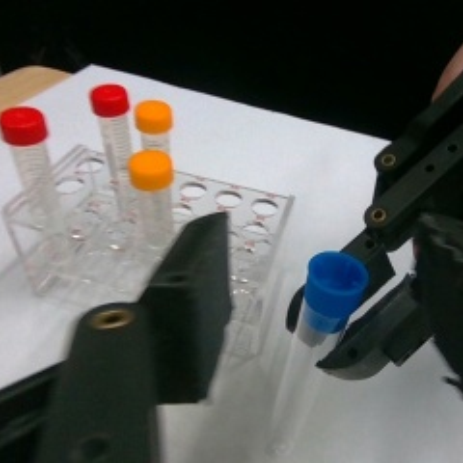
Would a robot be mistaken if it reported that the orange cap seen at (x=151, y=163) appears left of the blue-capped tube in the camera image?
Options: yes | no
no
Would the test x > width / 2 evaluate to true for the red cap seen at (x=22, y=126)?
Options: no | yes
no
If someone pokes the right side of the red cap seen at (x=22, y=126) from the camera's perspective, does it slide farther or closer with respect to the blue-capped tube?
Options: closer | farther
farther
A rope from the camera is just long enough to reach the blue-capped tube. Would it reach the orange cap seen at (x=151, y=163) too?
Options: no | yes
no
